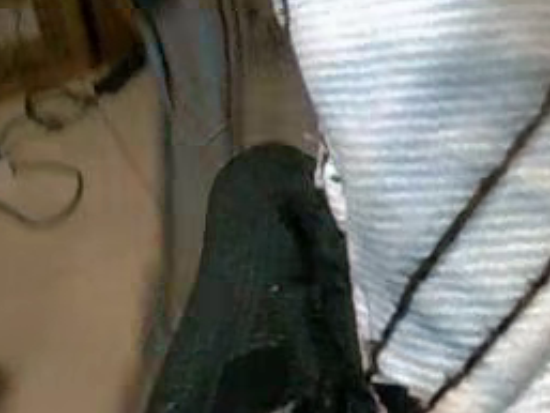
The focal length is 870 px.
Say the depth of pixel x=456, y=289. Tell me briefly.
Answer:
Pixel x=456, y=289 sits about 0.059m away.
What's the camera depth reading for pixel x=326, y=313? Tell me briefly.
Answer:
The depth is 0.063m.
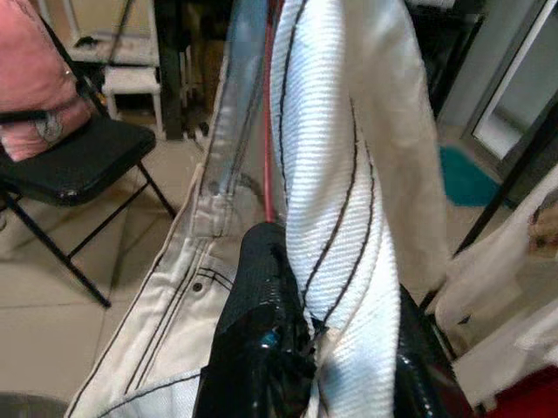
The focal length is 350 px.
Say the depth of pixel x=88, y=300. Tell me briefly.
Answer:
Pixel x=88, y=300 sits about 0.981m away.
What's the camera depth reading for pixel x=108, y=307? Tell me briefly.
Answer:
The depth is 0.961m.
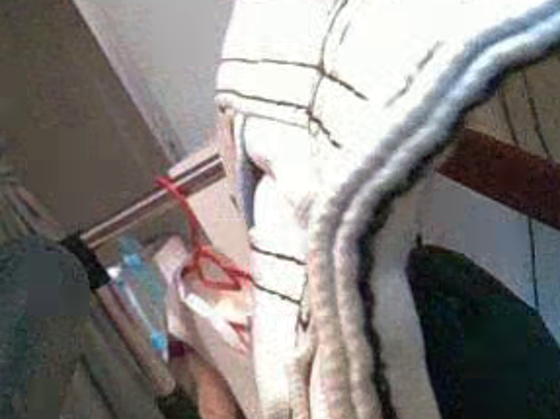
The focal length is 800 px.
Say the depth of pixel x=358, y=20. Tell me briefly.
Answer:
Pixel x=358, y=20 sits about 0.085m away.
What's the camera depth reading for pixel x=391, y=188? Tell me briefly.
Answer:
The depth is 0.063m.
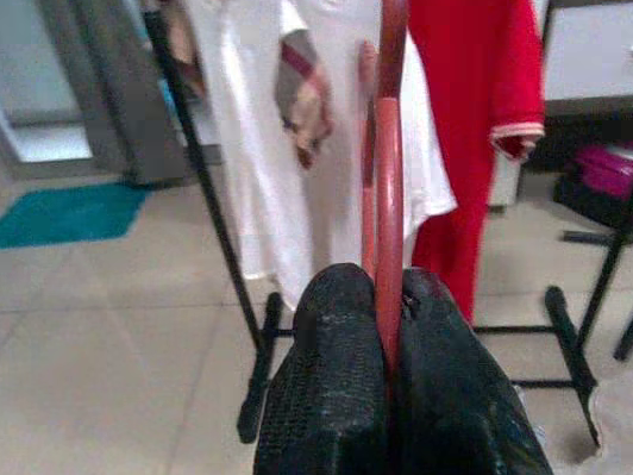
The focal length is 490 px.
Say the depth of pixel x=387, y=117. Tell me briefly.
Answer:
Pixel x=387, y=117 sits about 0.078m away.
What's the camera depth reading for pixel x=275, y=236? Tell me briefly.
Answer:
The depth is 0.697m.
